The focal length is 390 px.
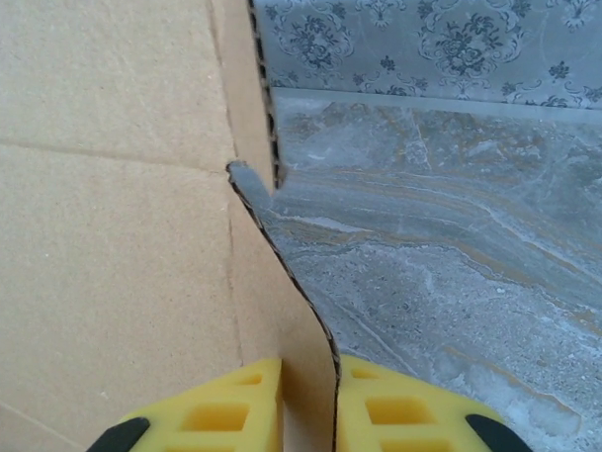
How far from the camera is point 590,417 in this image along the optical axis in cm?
18.2

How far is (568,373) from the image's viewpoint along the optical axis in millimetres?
192

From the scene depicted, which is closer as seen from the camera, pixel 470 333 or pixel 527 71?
pixel 470 333

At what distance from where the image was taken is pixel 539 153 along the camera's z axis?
0.248 metres

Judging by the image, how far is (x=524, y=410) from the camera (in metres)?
0.190

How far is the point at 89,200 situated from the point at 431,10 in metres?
0.239

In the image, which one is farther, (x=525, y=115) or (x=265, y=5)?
(x=265, y=5)

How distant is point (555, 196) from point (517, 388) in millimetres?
117

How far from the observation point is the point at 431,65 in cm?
28.5

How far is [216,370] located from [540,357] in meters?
0.173

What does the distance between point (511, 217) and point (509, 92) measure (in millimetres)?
101

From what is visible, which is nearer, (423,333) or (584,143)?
(423,333)

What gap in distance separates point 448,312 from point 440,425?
17.3 cm

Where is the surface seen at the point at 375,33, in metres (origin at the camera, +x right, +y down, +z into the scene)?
(0.054, -0.139, 0.278)

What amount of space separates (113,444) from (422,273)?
206mm

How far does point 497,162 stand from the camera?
0.254 metres

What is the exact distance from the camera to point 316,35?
0.299 metres

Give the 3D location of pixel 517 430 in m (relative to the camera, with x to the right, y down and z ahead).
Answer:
(0.107, 0.101, 0.187)

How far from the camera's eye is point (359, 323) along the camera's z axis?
0.233 meters

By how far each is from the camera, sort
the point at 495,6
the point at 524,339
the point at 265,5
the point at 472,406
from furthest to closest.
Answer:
1. the point at 265,5
2. the point at 495,6
3. the point at 524,339
4. the point at 472,406

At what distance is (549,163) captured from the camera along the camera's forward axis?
0.243m

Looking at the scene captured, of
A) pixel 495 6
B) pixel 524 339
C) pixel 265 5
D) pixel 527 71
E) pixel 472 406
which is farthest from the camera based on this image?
pixel 265 5

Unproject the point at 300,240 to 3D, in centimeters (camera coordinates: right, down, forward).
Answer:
(-0.1, 1.0, 27.1)
